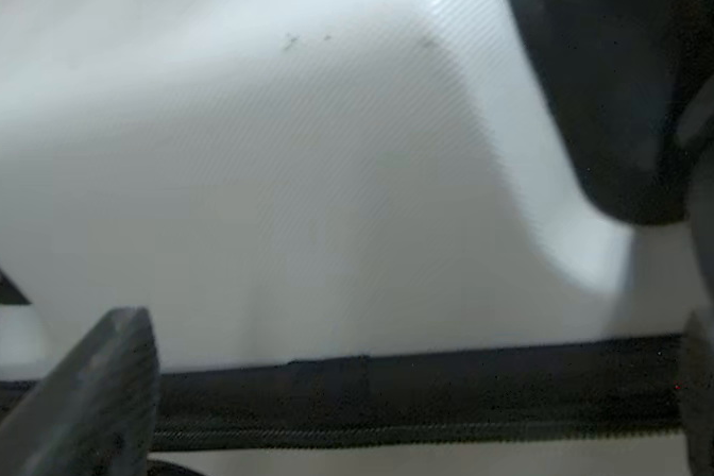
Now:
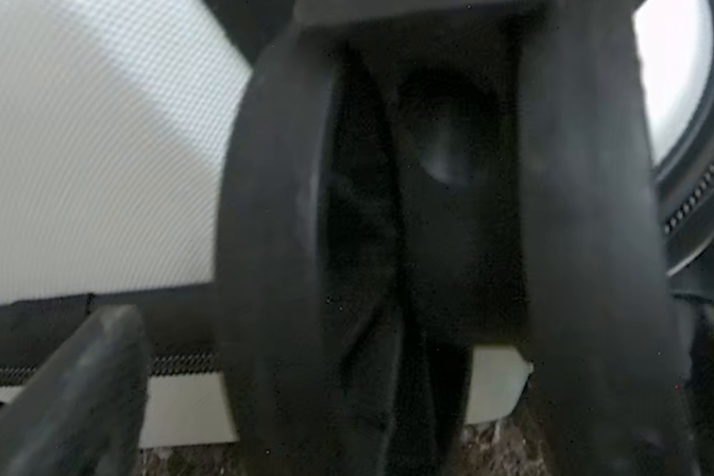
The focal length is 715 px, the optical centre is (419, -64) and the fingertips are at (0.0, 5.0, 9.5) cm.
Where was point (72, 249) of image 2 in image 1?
[365, 306]
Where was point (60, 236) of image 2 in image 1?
[358, 292]
